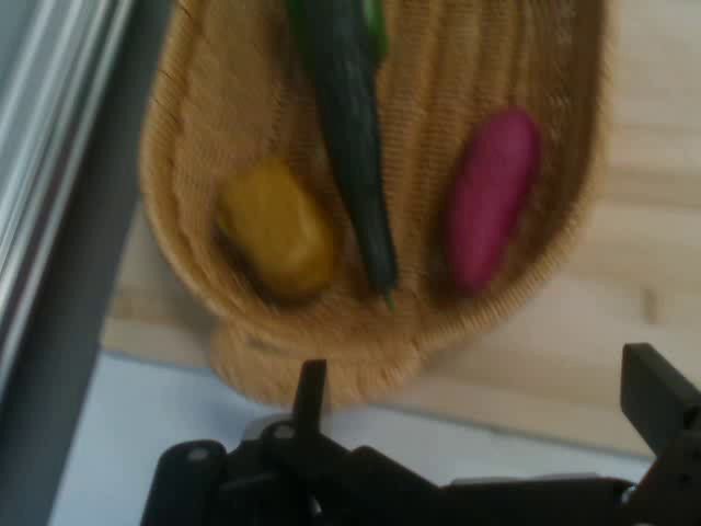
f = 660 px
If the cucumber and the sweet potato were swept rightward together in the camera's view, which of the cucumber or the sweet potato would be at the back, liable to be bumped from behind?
the cucumber
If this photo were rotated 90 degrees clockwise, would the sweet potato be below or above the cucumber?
below
